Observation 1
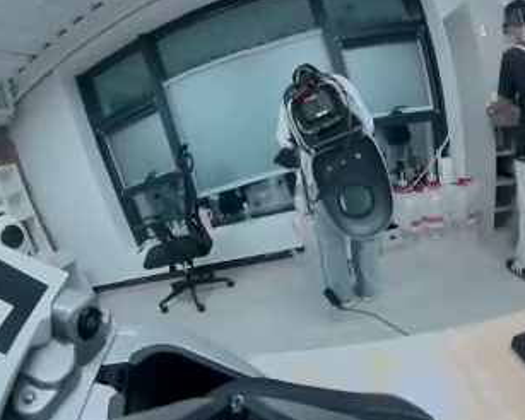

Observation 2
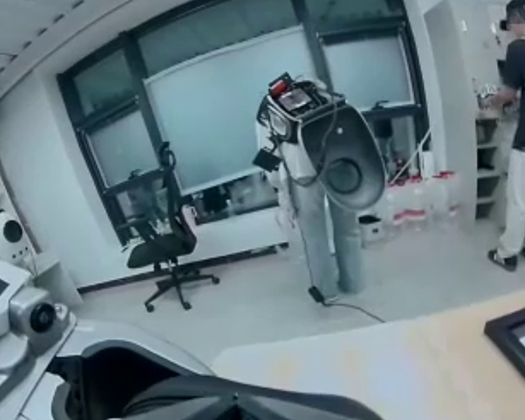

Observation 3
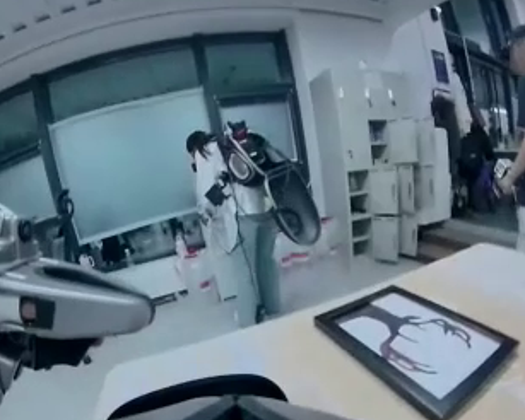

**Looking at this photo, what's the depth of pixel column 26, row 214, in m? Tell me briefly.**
Depth: 2.04 m.

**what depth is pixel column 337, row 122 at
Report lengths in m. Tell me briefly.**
2.26 m, roughly.

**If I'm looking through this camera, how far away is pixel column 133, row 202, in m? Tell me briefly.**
Around 2.42 m.

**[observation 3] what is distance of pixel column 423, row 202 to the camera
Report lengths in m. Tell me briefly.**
2.38 m, roughly.

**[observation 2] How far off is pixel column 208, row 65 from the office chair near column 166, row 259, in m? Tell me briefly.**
~1.86 m

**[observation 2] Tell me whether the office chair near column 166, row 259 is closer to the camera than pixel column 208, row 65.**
yes

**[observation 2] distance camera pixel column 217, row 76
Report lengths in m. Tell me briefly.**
2.41 m or so.

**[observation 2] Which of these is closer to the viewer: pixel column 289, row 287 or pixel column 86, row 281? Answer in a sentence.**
Pixel column 289, row 287 is in front.

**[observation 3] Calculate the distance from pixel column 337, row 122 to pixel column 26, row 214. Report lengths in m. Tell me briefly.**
About 3.11 m.

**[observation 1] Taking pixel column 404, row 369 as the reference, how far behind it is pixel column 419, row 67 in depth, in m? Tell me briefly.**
1.99 m farther.

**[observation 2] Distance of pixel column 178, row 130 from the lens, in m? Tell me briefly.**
2.54 m from the camera.

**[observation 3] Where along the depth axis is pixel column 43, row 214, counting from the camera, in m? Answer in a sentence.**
I'd estimate 2.10 m.

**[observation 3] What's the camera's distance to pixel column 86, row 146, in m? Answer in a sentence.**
It's about 2.26 m away.

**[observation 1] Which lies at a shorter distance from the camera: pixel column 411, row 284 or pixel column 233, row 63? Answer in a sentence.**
Pixel column 411, row 284 is closest.

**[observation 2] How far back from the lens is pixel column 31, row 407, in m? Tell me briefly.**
0.07 m.

